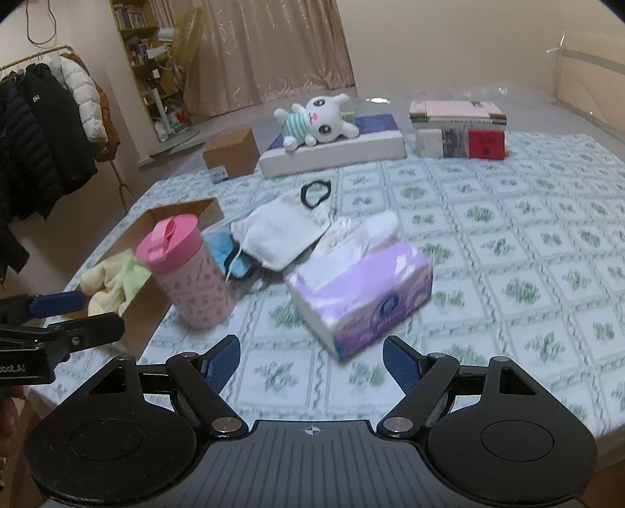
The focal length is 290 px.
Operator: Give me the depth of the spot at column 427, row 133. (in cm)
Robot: Around 58.5 centimeters
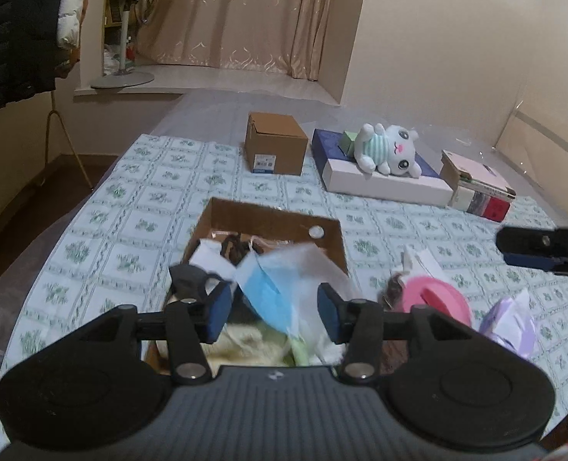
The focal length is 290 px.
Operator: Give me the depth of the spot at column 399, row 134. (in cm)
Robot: Around 62.2 centimeters
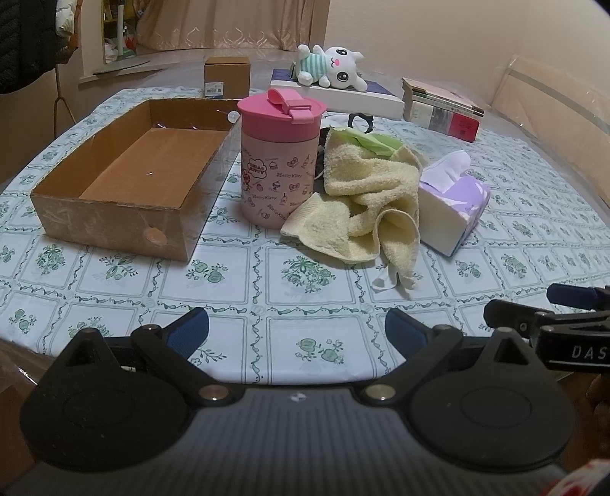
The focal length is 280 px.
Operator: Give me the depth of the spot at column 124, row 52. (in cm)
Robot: Around 136.4 centimeters
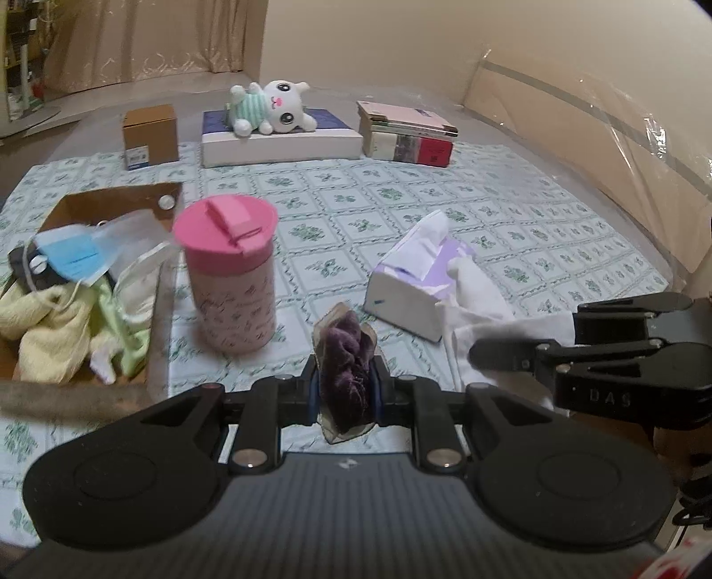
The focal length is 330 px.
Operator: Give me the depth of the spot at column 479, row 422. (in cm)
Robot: Around 7.3 centimeters
